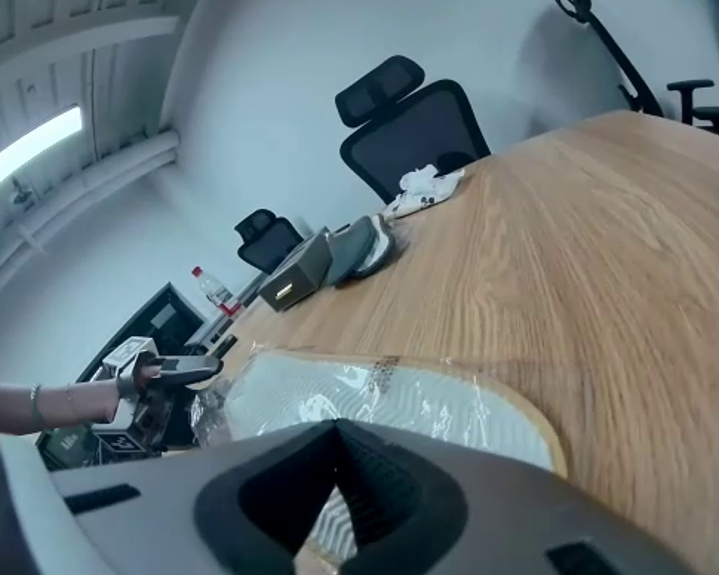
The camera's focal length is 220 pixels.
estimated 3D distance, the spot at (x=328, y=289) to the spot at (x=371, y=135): 75.3 cm
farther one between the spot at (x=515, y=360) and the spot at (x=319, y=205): The spot at (x=319, y=205)
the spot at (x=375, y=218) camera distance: 46.7 cm
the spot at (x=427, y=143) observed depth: 78.5 cm
